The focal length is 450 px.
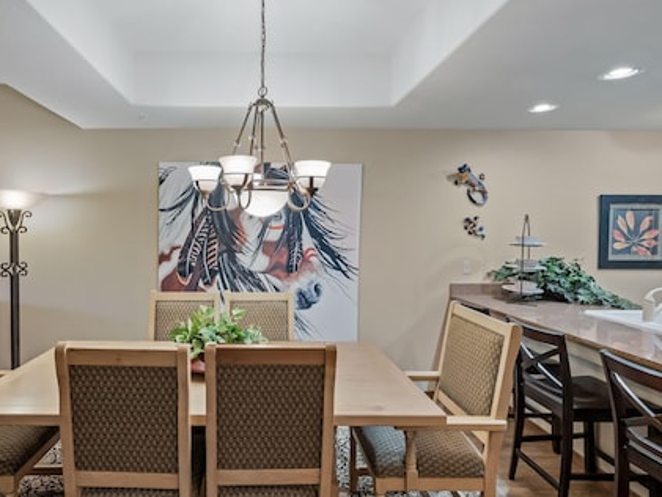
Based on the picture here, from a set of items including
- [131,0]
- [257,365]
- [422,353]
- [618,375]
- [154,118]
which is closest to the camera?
[257,365]

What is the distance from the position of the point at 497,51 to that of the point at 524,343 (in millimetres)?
1637

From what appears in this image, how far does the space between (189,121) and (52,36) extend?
1537 millimetres

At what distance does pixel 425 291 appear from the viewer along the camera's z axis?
13.3 feet

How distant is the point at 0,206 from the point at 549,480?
3900 millimetres

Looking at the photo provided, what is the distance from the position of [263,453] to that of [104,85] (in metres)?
2.26

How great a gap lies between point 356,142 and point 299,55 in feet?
3.29

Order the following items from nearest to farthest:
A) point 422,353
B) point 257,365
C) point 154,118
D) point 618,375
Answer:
point 257,365, point 618,375, point 154,118, point 422,353

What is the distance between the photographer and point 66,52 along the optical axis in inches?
81.7

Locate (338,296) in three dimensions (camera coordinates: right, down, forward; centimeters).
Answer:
(4, 41, 390)

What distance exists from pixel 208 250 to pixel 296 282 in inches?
31.1

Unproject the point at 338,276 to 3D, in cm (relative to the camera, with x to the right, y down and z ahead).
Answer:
(4, 23, 389)

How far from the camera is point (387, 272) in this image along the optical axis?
3.99 metres

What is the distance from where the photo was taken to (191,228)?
367cm

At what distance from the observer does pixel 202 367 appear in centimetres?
196

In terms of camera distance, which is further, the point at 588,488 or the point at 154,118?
the point at 154,118

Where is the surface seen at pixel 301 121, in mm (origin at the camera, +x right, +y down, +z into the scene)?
(-254, -996, 3554)

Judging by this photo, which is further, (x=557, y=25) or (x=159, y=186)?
(x=159, y=186)

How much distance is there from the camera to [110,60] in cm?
251

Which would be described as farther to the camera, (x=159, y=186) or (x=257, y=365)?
(x=159, y=186)

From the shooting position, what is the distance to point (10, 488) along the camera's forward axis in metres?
1.61

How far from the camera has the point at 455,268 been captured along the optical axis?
161 inches

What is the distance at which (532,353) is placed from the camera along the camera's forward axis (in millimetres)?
2595
